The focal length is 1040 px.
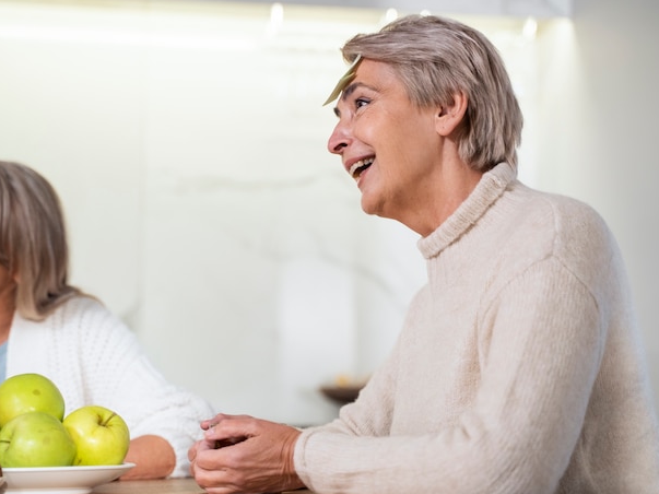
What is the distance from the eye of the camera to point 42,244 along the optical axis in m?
2.36

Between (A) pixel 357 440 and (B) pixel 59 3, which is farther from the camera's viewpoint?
(B) pixel 59 3

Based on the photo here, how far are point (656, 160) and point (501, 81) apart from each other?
5.78ft

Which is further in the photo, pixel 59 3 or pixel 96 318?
pixel 59 3

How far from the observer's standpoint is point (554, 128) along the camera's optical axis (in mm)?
3590

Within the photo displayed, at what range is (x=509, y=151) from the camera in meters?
1.66

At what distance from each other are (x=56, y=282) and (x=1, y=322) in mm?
150

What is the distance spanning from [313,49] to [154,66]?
53 cm

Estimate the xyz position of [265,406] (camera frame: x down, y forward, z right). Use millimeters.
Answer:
(522, 3432, -212)

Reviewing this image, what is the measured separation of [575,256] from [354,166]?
1.62 feet

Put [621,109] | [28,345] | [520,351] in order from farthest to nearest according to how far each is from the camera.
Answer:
[621,109] → [28,345] → [520,351]

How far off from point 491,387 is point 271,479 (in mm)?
348

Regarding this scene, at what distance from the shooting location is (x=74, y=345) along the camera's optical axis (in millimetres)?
2292

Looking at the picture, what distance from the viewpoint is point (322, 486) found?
1283 millimetres

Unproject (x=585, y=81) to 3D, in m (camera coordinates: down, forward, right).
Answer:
(-0.55, 3.45, 0.84)

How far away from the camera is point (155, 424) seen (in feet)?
6.40

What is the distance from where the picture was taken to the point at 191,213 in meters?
3.44

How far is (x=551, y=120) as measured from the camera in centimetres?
361

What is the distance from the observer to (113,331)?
232 cm

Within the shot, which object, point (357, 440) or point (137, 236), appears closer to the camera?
point (357, 440)

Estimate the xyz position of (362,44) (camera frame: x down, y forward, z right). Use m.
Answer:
(-0.32, 1.66, 0.05)

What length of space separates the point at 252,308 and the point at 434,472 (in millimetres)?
2311

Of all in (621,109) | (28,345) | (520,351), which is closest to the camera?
(520,351)
